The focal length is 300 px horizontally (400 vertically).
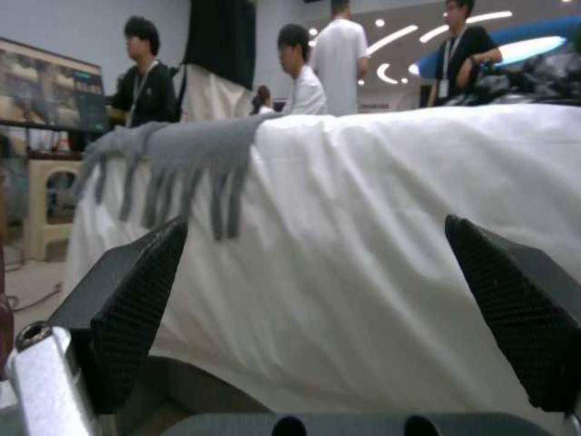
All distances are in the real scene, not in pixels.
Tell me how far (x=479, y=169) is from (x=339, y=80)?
170.6 centimetres

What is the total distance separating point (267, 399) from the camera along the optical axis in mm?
359

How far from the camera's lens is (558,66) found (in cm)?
43.9

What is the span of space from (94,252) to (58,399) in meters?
0.57

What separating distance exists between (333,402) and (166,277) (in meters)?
0.29

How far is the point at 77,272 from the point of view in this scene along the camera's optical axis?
57.1cm

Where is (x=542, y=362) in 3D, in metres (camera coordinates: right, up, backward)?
(0.063, -0.028, -0.074)

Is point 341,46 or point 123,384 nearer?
point 123,384

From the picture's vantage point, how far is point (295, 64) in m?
1.73

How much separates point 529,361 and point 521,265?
0.063ft

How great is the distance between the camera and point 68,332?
2.61 inches

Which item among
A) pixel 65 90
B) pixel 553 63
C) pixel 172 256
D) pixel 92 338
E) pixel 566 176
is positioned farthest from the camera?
pixel 65 90

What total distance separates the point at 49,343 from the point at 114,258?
1.03 inches

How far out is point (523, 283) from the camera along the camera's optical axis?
7.9cm

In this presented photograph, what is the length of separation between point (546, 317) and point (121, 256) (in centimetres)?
11.6

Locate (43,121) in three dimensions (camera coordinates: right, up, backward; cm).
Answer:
(-129.6, 37.2, -151.4)

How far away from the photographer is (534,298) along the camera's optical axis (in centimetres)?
7.6

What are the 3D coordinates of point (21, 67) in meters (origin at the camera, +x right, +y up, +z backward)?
(-1.343, 0.555, -1.446)

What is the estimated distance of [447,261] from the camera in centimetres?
30.2

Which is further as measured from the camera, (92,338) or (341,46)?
(341,46)

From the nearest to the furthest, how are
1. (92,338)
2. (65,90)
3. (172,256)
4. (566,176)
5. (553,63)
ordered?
(92,338)
(172,256)
(566,176)
(553,63)
(65,90)

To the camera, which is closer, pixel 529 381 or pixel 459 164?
pixel 529 381

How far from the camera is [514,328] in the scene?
8.3 cm
